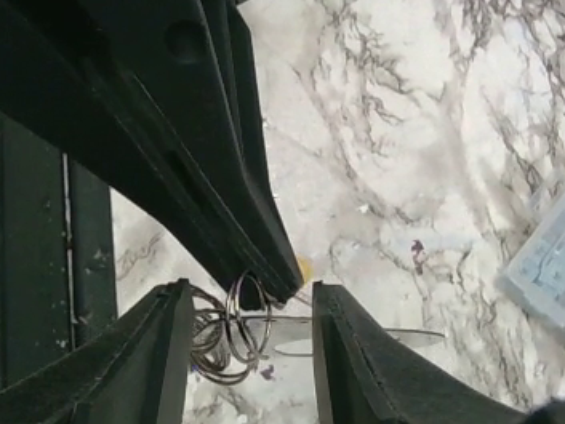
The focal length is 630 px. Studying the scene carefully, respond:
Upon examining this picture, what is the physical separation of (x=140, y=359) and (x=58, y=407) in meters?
0.022

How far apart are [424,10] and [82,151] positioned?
17.01 inches

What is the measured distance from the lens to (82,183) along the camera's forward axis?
438mm

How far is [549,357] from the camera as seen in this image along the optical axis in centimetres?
42.2

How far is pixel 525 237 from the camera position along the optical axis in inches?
17.62

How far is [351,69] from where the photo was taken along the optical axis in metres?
0.479

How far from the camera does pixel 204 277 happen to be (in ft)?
1.379

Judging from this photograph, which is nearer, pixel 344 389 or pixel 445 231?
pixel 344 389

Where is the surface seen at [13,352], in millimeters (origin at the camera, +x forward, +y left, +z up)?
(395, 172, -90)

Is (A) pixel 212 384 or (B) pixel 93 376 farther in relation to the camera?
(A) pixel 212 384

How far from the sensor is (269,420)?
1.294ft

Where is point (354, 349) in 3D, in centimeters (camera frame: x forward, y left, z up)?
(9.8, -1.1, -2.1)

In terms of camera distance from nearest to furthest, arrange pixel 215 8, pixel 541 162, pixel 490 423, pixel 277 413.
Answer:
pixel 490 423 < pixel 215 8 < pixel 277 413 < pixel 541 162

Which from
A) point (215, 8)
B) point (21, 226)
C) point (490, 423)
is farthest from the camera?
point (21, 226)

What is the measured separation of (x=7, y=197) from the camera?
1.398 feet

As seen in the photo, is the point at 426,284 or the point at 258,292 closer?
the point at 258,292

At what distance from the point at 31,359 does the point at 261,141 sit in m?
0.294

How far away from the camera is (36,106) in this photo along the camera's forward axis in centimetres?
11.7

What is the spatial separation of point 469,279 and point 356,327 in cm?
34.8

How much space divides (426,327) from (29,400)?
1.217 feet

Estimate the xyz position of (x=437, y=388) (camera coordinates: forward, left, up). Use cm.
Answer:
(8.2, -2.0, -2.3)

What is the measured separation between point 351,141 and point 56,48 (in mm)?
364

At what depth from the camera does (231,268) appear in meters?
0.154
